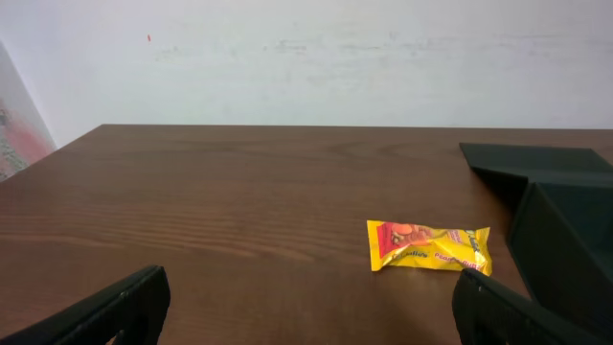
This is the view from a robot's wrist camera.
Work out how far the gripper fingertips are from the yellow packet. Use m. 0.233m
